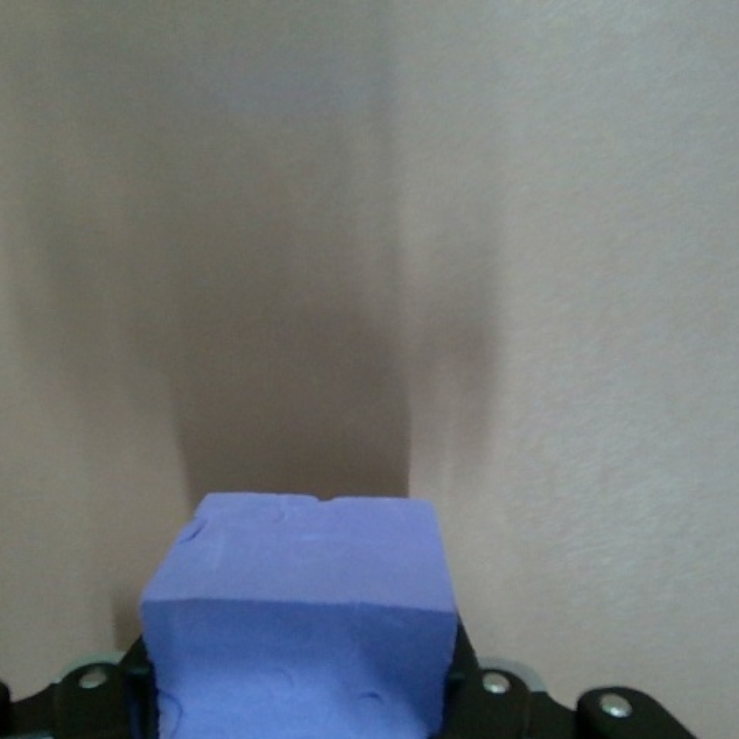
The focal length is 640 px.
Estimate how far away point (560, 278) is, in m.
0.173
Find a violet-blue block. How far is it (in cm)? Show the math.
Location: (302, 613)
Opposite edges: (145, 641), (453, 641)
Apparent size = 453 - 145 = 308 px
Physical size ≈ 5.6 cm
Distance = focal length * physical size / apparent size = 640 * 5.6 / 308 = 11.6 cm
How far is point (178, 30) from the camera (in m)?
0.173
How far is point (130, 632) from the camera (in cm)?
21.9
